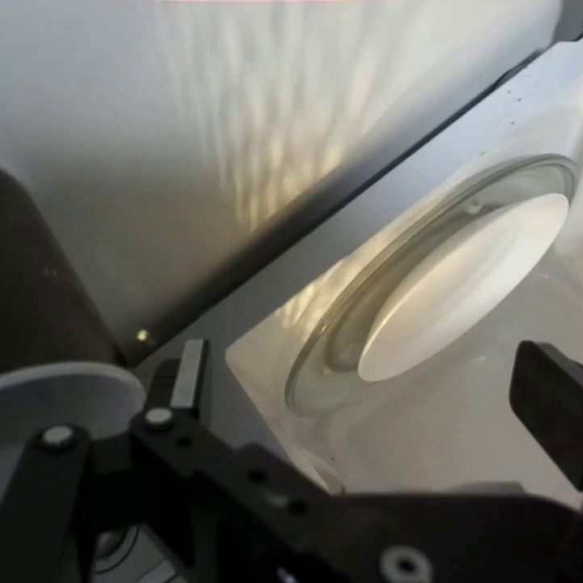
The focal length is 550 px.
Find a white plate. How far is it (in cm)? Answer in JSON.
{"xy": [457, 284], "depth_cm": 42.4}
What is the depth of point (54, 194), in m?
0.226
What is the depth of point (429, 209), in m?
0.326
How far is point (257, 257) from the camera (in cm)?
34.1
